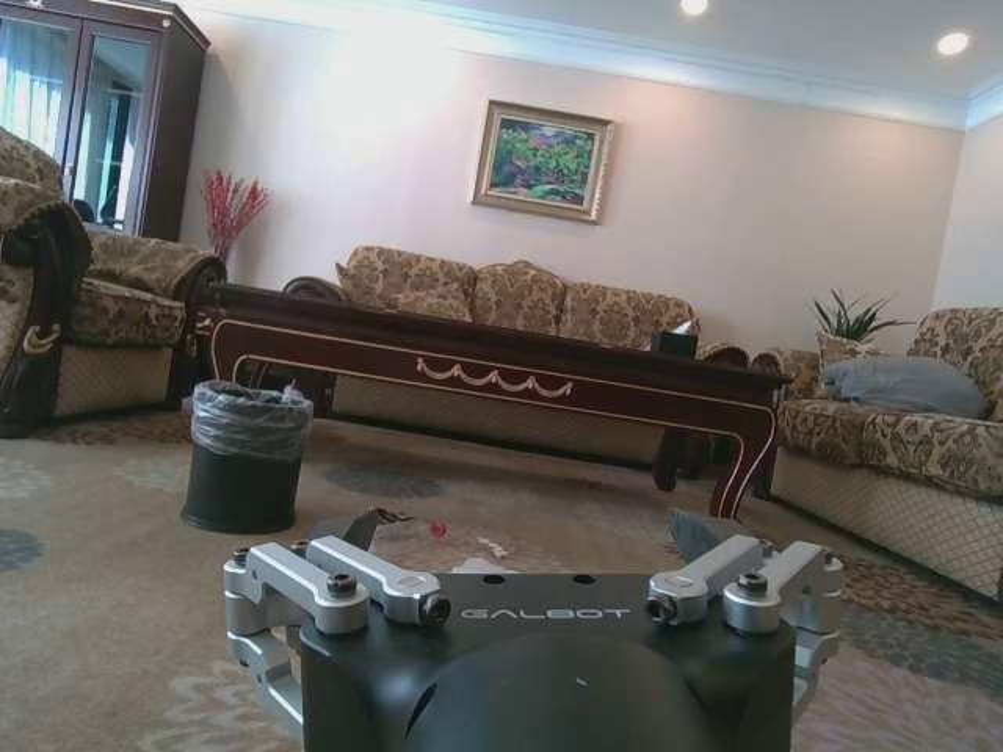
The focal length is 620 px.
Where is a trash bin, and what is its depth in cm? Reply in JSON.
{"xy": [248, 431], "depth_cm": 118.6}
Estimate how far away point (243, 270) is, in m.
3.860
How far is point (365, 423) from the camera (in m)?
2.987
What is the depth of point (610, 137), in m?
3.794
